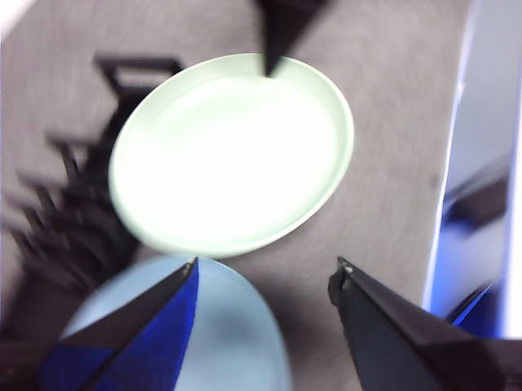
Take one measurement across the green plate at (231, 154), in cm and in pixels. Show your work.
Real span: about 22.2 cm
Edge pixels: (117, 211), (344, 98)
Span in the image = sqrt((344 - 117)^2 + (211 - 98)^2) = 254 px
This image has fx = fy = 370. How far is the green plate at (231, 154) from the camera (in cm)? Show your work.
Depth = focal length * real span / span in the image = 370 * 22.2 / 254 = 32.3 cm
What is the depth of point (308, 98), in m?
0.36
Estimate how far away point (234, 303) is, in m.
0.31
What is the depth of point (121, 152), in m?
0.32
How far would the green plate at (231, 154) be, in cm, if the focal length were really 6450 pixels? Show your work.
Depth = focal length * real span / span in the image = 6450 * 22.2 / 254 = 563.7 cm
